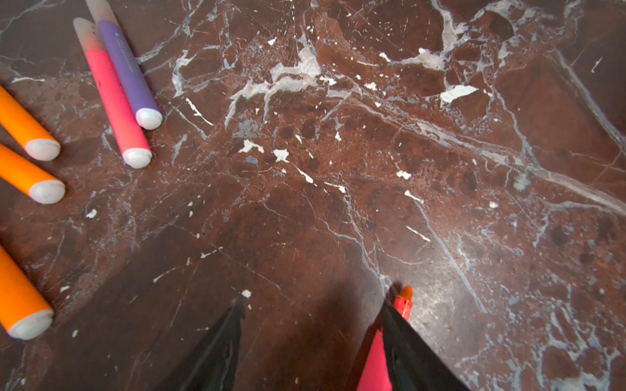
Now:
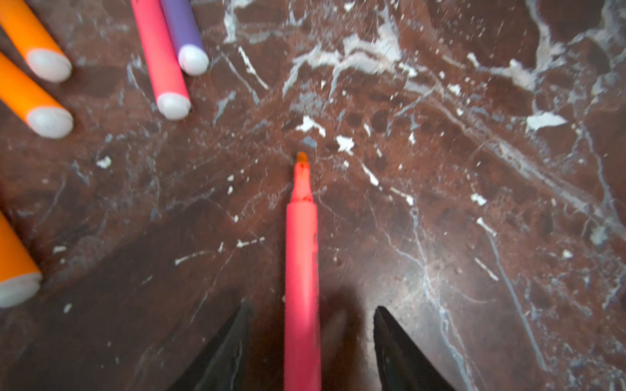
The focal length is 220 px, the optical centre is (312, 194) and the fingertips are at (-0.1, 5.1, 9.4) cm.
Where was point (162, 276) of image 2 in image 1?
[145, 294]
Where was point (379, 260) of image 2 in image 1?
[321, 245]
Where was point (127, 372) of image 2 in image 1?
[125, 376]
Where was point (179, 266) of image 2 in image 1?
[156, 283]
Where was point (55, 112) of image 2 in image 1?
[49, 183]
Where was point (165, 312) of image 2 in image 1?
[149, 322]
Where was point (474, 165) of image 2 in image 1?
[396, 146]
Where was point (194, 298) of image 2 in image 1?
[171, 307]
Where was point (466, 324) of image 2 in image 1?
[405, 285]
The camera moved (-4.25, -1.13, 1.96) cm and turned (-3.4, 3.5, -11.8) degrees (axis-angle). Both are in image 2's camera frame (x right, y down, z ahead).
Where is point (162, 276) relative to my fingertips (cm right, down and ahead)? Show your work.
Same point in image 1: (145, 294)
Lens distortion: small
Corrected for the turn = (145, 294) rotated by (3.4, -3.5, 11.8) degrees = (110, 245)
Shift in x = 110 - 162 = -52 px
Pixels from centre = 110 - 312 = -202 px
Depth = (focal length * move right - pixels from centre * move ahead) / shift = (220 * (-4.25) - (-202) * 1.96) / (-52) = (-935 - (-395.92)) / (-52) = -539.08 / (-52) = 10.4 cm
Right of the camera ≈ -7.1 cm
Down from the camera ≈ 3.6 cm
From the fingertips = (right, down, depth) - fingertips = (-7.1, 3.6, 10.4) - (-0.1, 5.1, 9.4) = (-7.0, -1.5, 1.0) cm
Between the fingers? no
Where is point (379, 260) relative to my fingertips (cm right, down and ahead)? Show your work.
Same point in image 1: (321, 245)
Lens distortion: small
Corrected for the turn = (321, 245) rotated by (3.4, -3.5, 11.8) degrees = (298, 231)
Shift in x = 298 - 379 = -81 px
Pixels from centre = 298 - 312 = -14 px
Depth = (focal length * move right - pixels from centre * move ahead) / shift = (220 * (-4.25) - (-14) * 1.96) / (-81) = (-935 - (-27.44)) / (-81) = -907.56 / (-81) = 11.2 cm
Right of the camera ≈ 3.4 cm
Down from the camera ≈ 3.2 cm
From the fingertips = (right, down, depth) - fingertips = (3.4, 3.2, 11.2) - (-0.1, 5.1, 9.4) = (3.5, -1.9, 1.8) cm
Between the fingers? no
